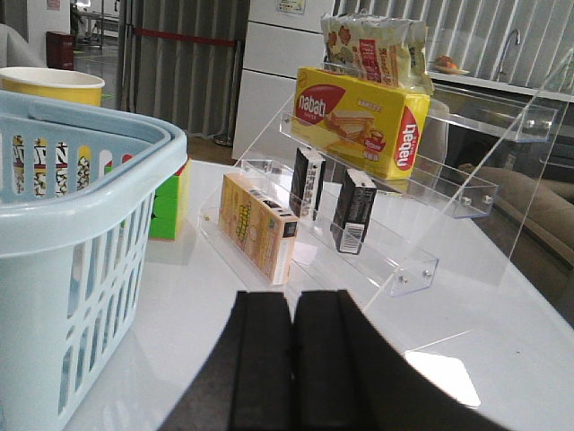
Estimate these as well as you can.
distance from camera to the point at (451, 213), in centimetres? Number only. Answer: 39.0
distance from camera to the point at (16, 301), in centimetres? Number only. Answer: 21.3
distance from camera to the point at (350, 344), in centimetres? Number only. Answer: 8.9
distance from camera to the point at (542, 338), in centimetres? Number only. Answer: 50.5
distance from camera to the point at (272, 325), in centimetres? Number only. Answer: 9.7
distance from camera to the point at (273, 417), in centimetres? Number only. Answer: 7.2
